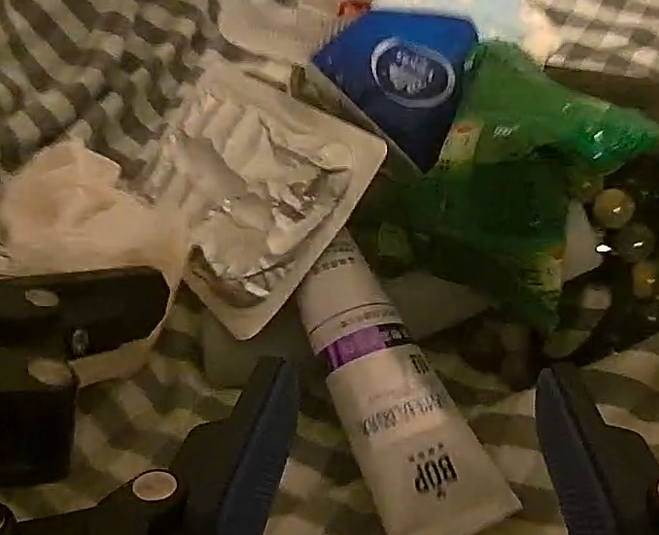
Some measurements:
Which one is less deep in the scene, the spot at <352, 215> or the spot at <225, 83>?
The spot at <352, 215>
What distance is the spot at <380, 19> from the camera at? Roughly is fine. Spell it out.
Seven inches
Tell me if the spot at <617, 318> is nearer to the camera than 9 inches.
Yep
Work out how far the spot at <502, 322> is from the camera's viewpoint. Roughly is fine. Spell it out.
Seven inches
